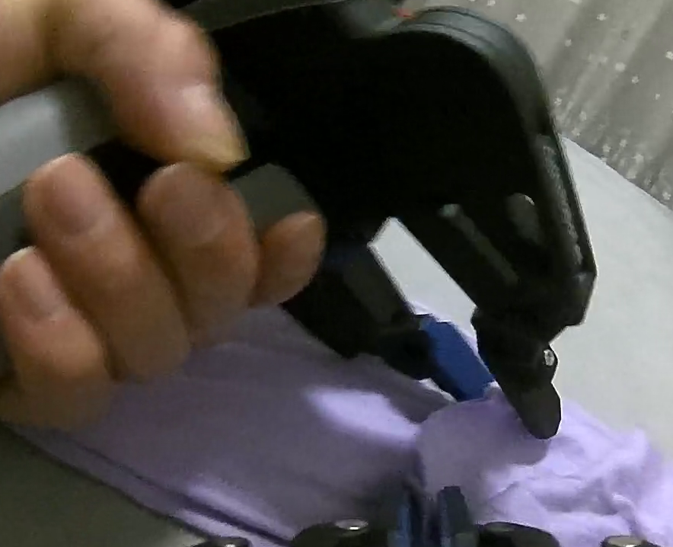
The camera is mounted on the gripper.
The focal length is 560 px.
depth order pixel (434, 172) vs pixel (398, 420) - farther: pixel (398, 420)
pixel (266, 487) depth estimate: 144mm
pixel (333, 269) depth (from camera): 165mm
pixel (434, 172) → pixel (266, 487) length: 91mm
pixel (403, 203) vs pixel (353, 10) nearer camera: pixel (353, 10)
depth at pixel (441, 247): 143mm
